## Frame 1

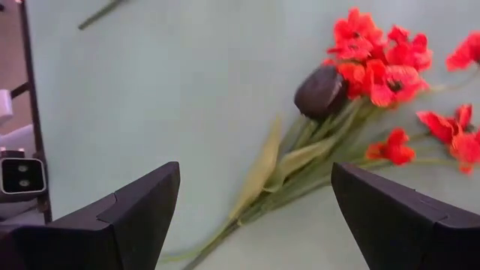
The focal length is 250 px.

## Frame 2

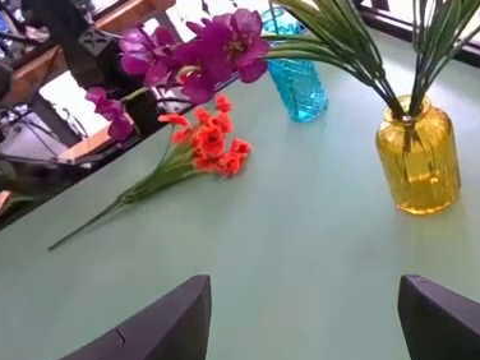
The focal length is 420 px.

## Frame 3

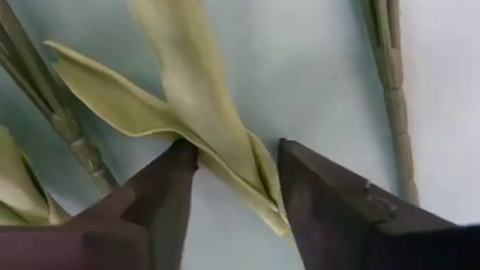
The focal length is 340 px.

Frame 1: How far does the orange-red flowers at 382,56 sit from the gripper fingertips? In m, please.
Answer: 0.161m
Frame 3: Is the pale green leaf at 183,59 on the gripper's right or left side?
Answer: left
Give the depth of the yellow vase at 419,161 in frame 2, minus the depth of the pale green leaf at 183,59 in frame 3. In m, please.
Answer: 0.241m
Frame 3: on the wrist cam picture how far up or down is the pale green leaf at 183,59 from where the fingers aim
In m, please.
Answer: up 0.035m
